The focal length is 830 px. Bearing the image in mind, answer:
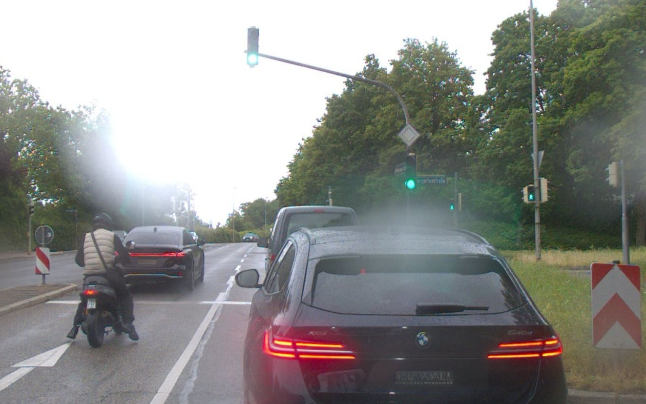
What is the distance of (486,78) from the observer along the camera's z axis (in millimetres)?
53622

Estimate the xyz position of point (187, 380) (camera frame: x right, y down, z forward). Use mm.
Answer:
(-1347, 1689, 8178)

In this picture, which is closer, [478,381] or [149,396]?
[478,381]

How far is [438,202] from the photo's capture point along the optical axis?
166 feet

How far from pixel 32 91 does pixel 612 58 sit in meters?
47.4

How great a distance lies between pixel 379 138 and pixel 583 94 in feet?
55.6

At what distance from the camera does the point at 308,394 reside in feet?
13.7

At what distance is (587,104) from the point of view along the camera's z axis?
4307cm

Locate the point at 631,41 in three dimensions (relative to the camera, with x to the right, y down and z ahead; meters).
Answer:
(15.80, -7.80, 42.96)

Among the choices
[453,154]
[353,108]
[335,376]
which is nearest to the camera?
[335,376]

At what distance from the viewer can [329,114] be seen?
72.1 meters

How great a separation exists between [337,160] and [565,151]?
2207 centimetres

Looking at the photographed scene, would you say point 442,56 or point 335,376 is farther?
point 442,56

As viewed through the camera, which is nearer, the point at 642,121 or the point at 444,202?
the point at 642,121

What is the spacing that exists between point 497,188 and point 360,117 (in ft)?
57.9

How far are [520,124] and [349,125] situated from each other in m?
24.2

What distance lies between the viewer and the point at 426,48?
63.5 m

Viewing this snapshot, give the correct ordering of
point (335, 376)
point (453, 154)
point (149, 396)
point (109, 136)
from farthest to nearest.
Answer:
point (109, 136), point (453, 154), point (149, 396), point (335, 376)

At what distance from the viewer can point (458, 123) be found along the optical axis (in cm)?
5775

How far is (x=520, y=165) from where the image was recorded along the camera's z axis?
159 feet

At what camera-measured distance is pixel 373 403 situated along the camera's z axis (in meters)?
4.21

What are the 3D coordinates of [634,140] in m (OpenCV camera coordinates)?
(7.82, -1.47, 21.03)

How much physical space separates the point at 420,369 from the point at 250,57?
1574 centimetres
